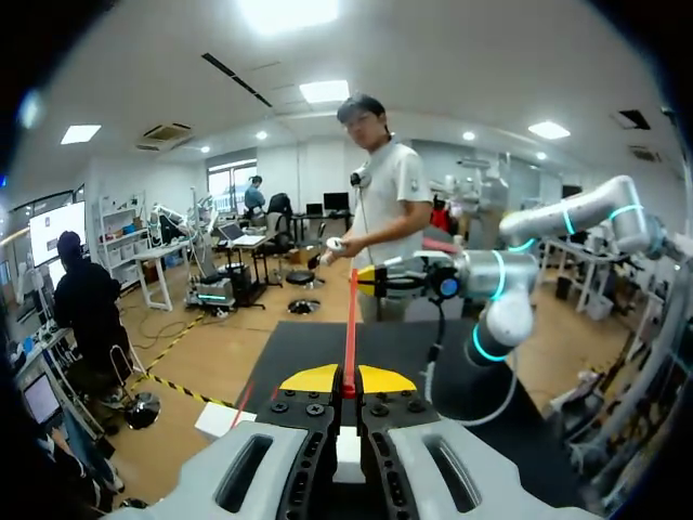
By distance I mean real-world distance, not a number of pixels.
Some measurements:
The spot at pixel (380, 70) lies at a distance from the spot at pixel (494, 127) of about 8.9 feet.
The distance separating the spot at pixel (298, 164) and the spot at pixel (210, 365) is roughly 14.4 feet.
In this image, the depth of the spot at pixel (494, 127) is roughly 10.1 feet.
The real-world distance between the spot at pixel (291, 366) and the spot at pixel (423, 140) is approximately 17.2 feet.
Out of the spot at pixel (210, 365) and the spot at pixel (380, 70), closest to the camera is the spot at pixel (210, 365).
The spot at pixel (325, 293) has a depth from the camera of 9.3 feet.
